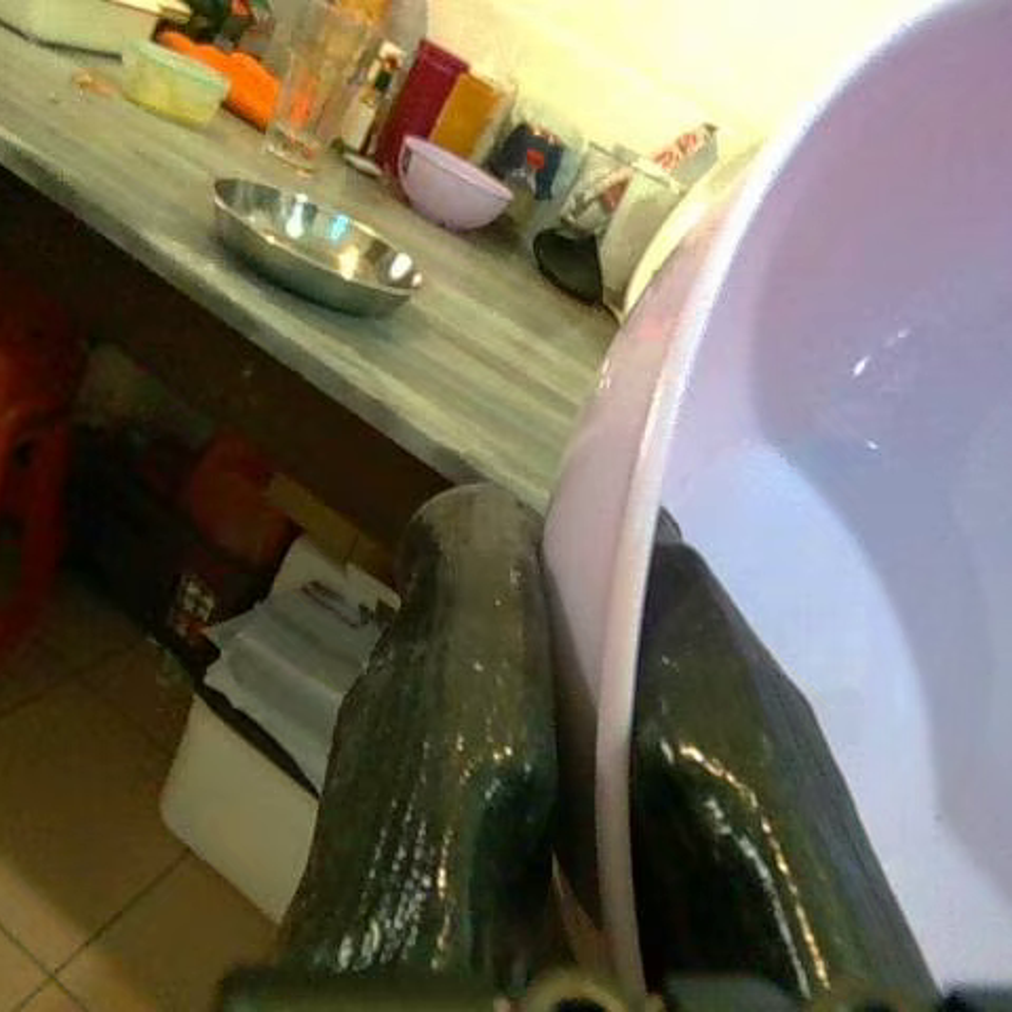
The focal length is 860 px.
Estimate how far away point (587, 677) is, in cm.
6.3
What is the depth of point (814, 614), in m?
0.128
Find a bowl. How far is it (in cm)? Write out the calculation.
Position in the image: (452, 190)
Edges: (401, 164), (495, 216)
Span in the image = √((495 − 401)² + (216 − 164)²) = 107 px
Actual span ≈ 11.7 cm
Distance = focal length × actual span ÷ span in the image = 860 × 11.7 ÷ 107 = 94.0 cm
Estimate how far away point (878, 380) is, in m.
0.126
